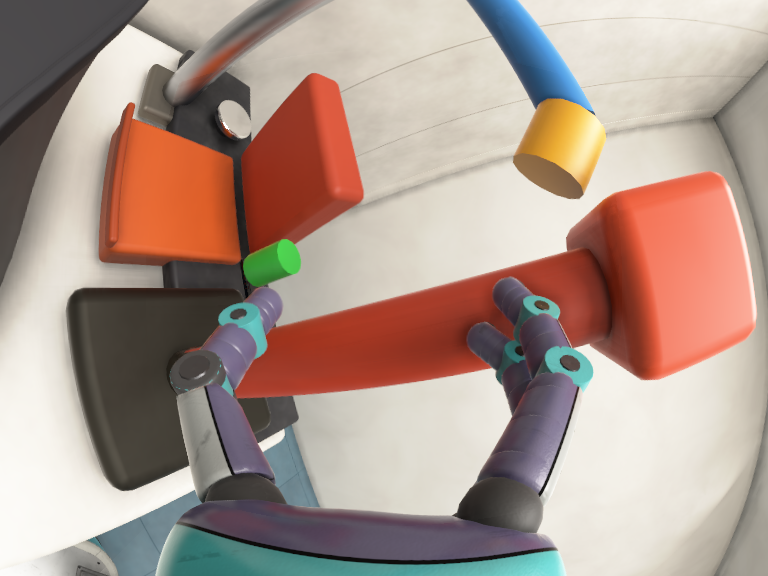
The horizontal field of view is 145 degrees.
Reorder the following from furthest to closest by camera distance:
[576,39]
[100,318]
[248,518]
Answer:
[576,39], [100,318], [248,518]

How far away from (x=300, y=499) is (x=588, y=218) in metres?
1.797

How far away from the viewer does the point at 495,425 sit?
1.120 metres

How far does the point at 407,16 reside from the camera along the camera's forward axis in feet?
1.319

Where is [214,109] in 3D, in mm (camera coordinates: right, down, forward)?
(-257, -271, 355)

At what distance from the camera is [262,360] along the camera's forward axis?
171 mm

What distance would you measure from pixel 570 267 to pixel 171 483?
37.8 cm

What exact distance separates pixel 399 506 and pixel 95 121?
1.739 meters

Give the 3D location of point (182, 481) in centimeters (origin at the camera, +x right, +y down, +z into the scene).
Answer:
(-21.2, 20.4, 22.4)

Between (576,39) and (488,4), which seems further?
(576,39)

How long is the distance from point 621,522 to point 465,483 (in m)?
0.902

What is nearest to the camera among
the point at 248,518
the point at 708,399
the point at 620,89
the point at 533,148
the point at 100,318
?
the point at 248,518

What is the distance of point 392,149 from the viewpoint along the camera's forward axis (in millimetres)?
915

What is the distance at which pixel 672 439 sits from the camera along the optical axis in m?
0.795

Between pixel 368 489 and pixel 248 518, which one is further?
pixel 368 489

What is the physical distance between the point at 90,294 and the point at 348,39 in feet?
1.896

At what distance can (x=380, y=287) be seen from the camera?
1.311 meters

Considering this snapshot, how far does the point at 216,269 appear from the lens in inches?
12.82

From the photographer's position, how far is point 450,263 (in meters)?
1.201

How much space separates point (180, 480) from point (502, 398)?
1158mm

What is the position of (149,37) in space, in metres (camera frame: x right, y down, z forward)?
(-0.363, -0.388, 0.250)

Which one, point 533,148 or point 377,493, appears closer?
point 533,148

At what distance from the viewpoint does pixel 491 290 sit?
5.06 inches
